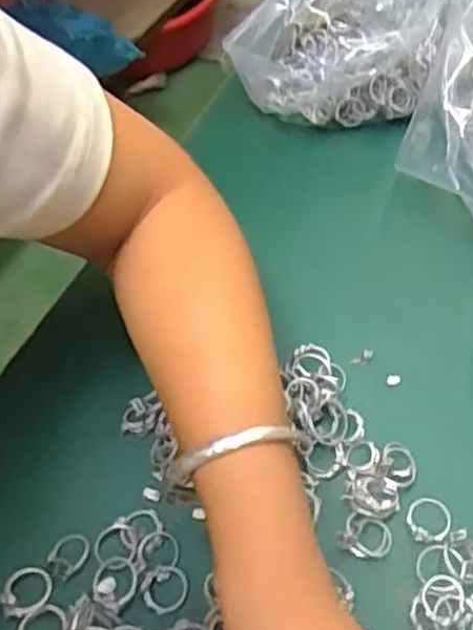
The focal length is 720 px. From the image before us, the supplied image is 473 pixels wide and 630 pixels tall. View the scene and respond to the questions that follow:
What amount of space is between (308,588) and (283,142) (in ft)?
1.12

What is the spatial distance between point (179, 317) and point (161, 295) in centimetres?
1.3

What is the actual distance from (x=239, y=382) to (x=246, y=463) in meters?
0.05

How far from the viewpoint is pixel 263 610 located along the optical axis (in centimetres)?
25.1

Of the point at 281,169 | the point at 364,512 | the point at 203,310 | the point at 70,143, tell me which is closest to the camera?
the point at 70,143

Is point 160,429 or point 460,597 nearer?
point 460,597

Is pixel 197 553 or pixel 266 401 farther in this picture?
pixel 197 553

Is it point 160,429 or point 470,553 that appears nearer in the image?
point 470,553

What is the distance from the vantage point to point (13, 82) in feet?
0.88

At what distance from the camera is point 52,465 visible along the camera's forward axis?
390 millimetres

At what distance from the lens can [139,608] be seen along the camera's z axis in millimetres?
347

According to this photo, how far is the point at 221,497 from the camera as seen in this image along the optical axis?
0.28 m

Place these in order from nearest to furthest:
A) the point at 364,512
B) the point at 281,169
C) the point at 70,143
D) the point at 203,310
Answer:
the point at 70,143 < the point at 203,310 < the point at 364,512 < the point at 281,169

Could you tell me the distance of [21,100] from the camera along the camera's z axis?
273mm

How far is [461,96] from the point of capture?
18.50 inches

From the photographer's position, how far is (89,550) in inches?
14.21

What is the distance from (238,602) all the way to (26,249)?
3.989 feet

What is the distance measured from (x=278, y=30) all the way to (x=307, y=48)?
0.03 metres

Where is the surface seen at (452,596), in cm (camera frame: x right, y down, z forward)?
(10.0, 12.9, 33.7)

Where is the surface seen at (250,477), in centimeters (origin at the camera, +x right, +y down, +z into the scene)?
(0.6, 6.0, 27.9)

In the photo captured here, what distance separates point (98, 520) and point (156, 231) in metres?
0.15

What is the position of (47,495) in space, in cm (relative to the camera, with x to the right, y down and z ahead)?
(-9.3, 8.9, 38.0)

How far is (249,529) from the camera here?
0.27 m
